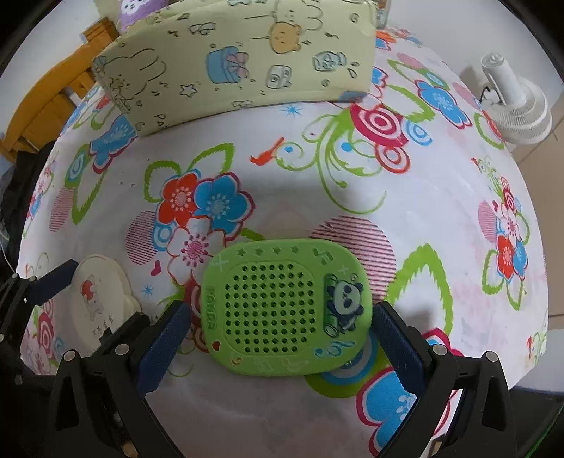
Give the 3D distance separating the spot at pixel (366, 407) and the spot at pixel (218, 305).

10.8 centimeters.

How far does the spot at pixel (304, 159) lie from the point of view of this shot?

13.9 centimeters.

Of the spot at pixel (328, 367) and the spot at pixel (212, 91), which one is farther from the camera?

The spot at pixel (212, 91).

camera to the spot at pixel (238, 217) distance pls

13.0 centimeters.

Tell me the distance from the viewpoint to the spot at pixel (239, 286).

11.0 centimeters.

